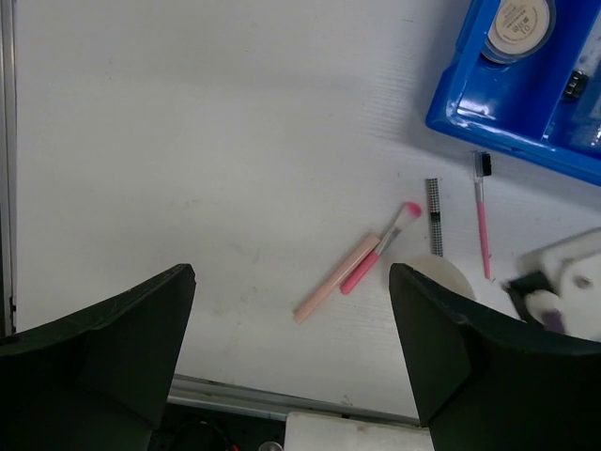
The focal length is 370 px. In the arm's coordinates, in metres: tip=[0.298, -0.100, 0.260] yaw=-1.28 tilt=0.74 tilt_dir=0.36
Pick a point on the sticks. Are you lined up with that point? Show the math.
Sticks: at (376, 252)
Going straight down, the gripper lands at: (312, 212)
Gap right in the picture ≈ 0.067 m
Gap up in the picture ≈ -0.043 m
Picture right, in the arm's axes = (cos(yaw), sin(yaw)) = (cos(-1.28), sin(-1.28)) = (0.287, -0.958)
Picture up, in the arm's axes = (-sin(yaw), cos(yaw)) = (0.958, 0.287)
Move = gap right × picture right + gap up × picture up = 0.067 × (0.287, -0.958) + (-0.043) × (0.958, 0.287) = (-0.022, -0.077) m
New position = tip + move = (0.298, -0.100) + (-0.022, -0.077) = (0.276, -0.177) m
Distance to move = √((-0.022)² + (-0.077)²) = 0.080 m
Lined up (within 0.02 m)? 0.080 ≥ 0.02, so no
